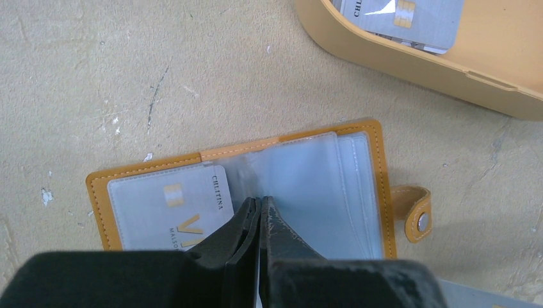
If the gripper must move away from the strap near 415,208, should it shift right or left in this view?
left
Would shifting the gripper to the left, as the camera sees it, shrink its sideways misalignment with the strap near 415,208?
no
